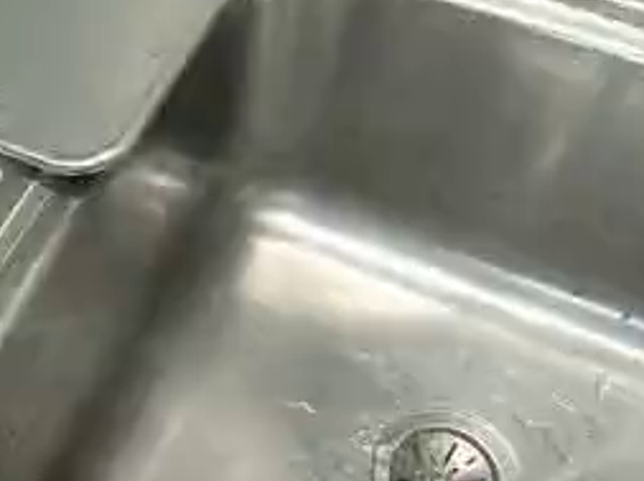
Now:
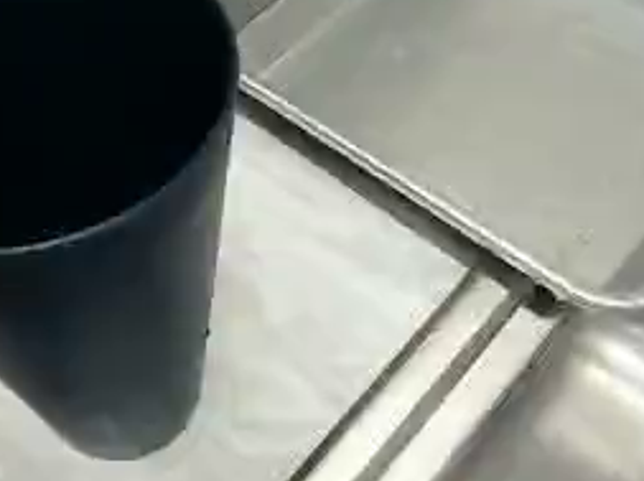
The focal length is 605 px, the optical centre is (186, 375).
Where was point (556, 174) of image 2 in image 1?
[70, 66]
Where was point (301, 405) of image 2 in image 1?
out of view
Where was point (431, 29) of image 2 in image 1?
out of view
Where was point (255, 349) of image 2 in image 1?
out of view
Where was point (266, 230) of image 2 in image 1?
out of view
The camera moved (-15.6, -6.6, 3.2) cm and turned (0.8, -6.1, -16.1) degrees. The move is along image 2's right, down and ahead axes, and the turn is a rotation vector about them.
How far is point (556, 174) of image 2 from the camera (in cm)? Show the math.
In image 1: (70, 66)
Lens distortion: small
With the camera's turn undone = (70, 66) rotated by (-0.8, 6.1, 16.1) degrees = (223, 68)
Shift in x = 223 - 556 = -333 px
Pixels from centre = 223 - 186 = 37 px
Depth = (focal length · move right - pixels from centre · move ahead) / shift = (605 · (-15.6) - 37 · 3.2) / (-333) = (-9438 - 118.4) / (-333) = -9556.4 / (-333) = 28.7 cm
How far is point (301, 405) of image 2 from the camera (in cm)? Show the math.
In image 1: out of view, so can't triangulate
Estimated depth ≈ 25.4 cm
